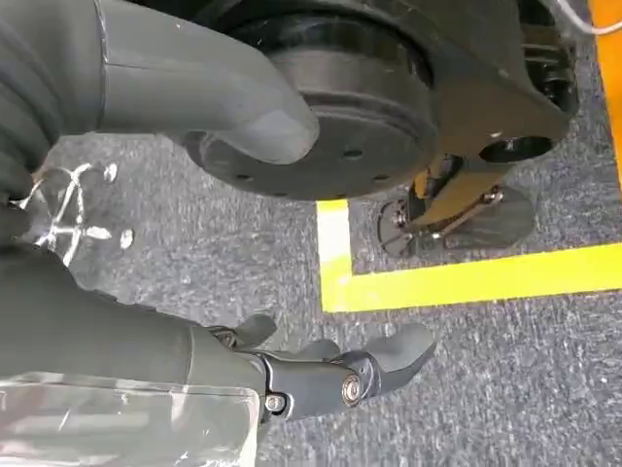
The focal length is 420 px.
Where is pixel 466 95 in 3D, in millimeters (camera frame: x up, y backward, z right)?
(73, -220, 82)

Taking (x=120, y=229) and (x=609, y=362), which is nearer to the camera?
(x=609, y=362)

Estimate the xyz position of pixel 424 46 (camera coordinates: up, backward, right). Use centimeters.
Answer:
(8.0, -17.7, 4.8)

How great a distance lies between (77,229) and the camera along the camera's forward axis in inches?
42.09

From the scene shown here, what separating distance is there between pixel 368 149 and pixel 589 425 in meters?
0.582

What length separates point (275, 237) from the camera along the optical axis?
850 millimetres

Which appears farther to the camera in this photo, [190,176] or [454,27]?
[190,176]

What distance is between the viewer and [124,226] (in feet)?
3.502

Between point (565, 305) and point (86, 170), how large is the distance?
1183 mm

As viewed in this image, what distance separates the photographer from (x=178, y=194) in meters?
1.004

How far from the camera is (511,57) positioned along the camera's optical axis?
0.213 m

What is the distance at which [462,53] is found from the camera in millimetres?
186

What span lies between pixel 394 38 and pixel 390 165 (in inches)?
2.12

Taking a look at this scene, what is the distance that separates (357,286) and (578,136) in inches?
16.34

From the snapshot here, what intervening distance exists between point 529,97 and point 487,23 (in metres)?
0.051

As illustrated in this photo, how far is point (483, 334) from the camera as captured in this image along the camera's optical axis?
62.7 centimetres

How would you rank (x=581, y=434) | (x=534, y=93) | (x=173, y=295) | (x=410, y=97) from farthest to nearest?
(x=173, y=295) > (x=581, y=434) > (x=534, y=93) > (x=410, y=97)

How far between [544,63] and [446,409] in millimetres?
534

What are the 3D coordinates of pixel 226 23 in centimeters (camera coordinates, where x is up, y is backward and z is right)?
(8.1, -16.4, -3.2)

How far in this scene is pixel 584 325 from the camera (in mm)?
568

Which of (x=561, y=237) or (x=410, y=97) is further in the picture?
(x=561, y=237)

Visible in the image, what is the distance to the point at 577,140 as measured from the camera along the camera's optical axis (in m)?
0.614

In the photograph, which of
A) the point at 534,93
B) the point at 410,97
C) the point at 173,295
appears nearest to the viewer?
the point at 410,97
